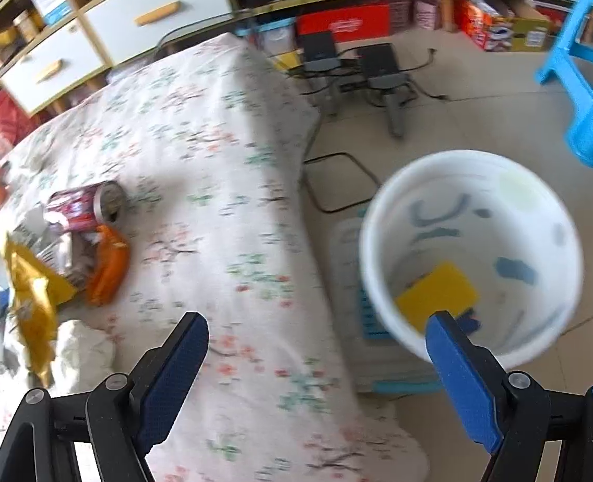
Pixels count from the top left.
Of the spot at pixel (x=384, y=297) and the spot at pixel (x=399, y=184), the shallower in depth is the spot at pixel (x=384, y=297).
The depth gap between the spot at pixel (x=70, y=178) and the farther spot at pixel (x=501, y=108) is 31.3 cm.
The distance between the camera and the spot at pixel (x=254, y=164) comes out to 28.1 cm.
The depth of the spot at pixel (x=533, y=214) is 24.3 cm.
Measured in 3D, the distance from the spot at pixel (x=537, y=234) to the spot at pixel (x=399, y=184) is 15.0 cm.
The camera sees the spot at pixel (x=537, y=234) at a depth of 24.3 cm.
